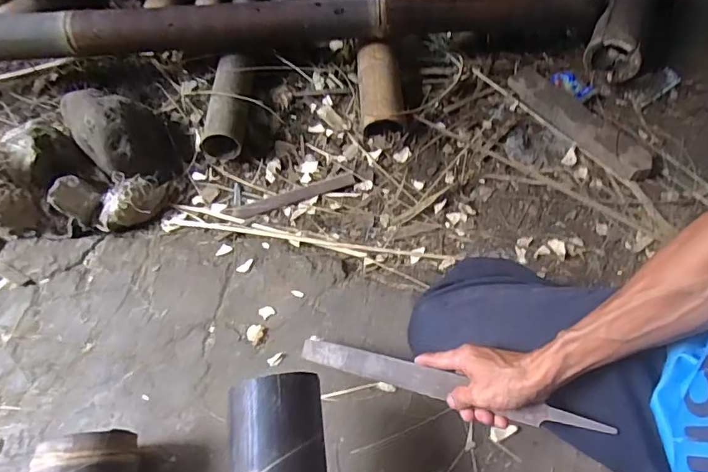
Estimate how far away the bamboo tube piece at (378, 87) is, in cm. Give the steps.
Opposite edges: (372, 42), (382, 129)
True size ≈ 15.7 cm
Size in pixels = √((382 - 372)² + (129 - 42)²) = 88 px
Focal length ≈ 480 px
Depth = focal length · true size / size in pixels = 480 · 15.7 / 88 = 85.6 cm
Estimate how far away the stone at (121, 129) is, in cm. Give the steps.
Opposite edges: (78, 90), (167, 179)
True size ≈ 20.6 cm
Size in pixels = √((167 - 78)² + (179 - 90)²) = 126 px
Depth = focal length · true size / size in pixels = 480 · 20.6 / 126 = 78.5 cm
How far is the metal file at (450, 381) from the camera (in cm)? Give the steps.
Opposite edges: (305, 341), (612, 435)
True size ≈ 34.2 cm
Size in pixels = √((612 - 305)² + (435 - 341)²) = 321 px
Depth = focal length · true size / size in pixels = 480 · 34.2 / 321 = 51.1 cm
